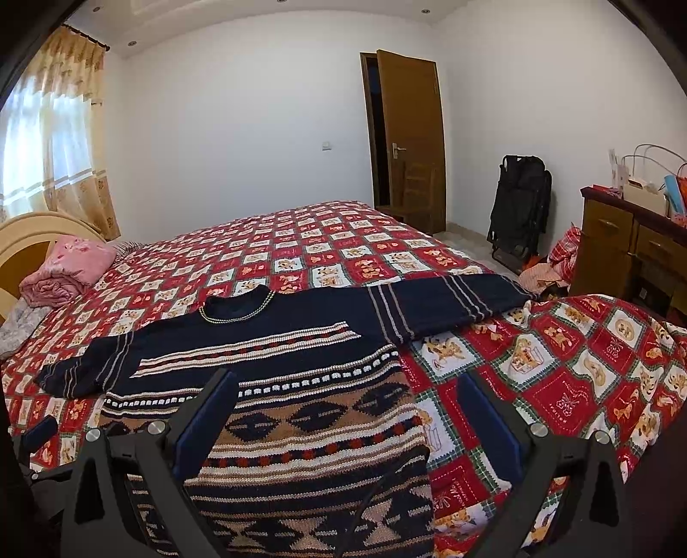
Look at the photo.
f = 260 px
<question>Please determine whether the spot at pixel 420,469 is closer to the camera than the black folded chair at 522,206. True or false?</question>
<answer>true</answer>
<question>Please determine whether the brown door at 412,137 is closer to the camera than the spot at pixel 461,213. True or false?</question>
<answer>true</answer>
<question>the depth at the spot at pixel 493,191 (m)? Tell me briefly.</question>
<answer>The camera is separated from the spot at pixel 493,191 by 2.009 m.</answer>
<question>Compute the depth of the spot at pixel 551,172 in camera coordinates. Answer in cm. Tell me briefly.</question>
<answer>The spot at pixel 551,172 lies at roughly 131.0 cm from the camera.</answer>
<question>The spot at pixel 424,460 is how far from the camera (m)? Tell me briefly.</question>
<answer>From where the picture was taken, the spot at pixel 424,460 is about 0.201 m away.</answer>
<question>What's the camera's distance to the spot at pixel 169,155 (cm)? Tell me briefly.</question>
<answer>Looking through the camera, the spot at pixel 169,155 is about 165.0 cm away.</answer>
